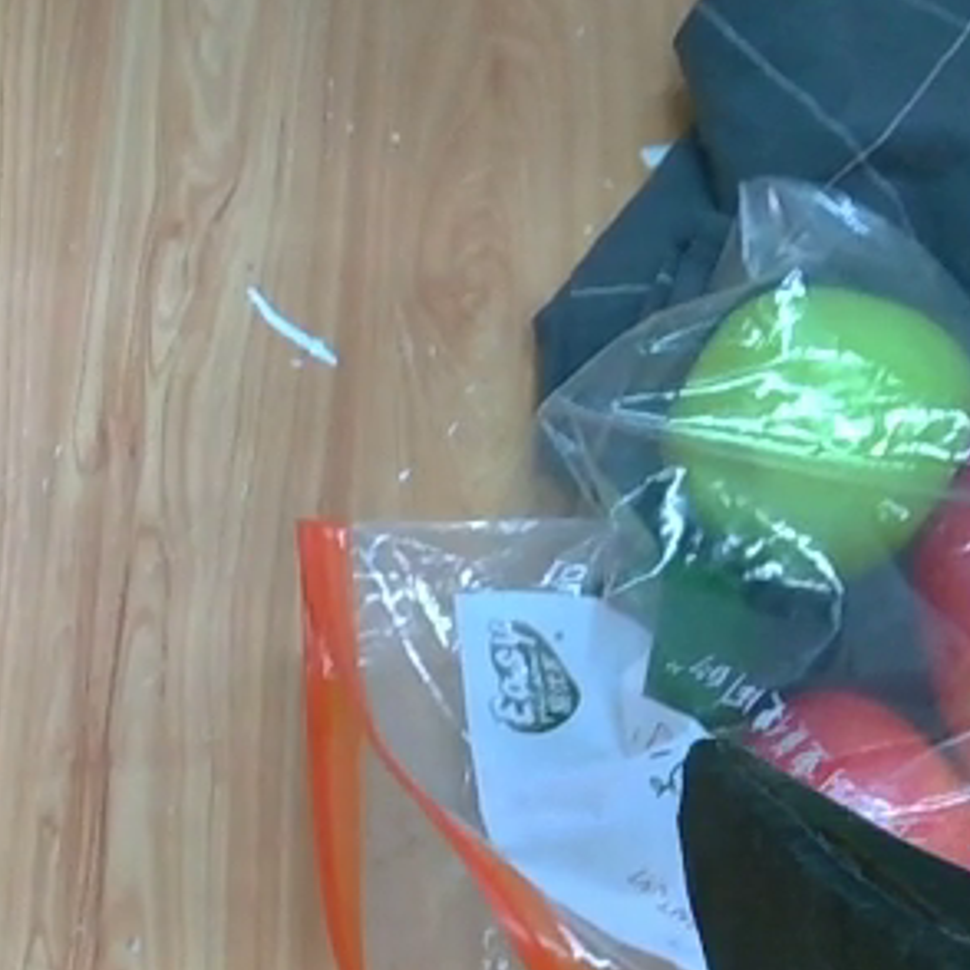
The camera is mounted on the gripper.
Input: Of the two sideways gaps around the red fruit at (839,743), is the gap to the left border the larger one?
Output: Yes.
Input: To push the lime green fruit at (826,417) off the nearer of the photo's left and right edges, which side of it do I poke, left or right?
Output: Left.
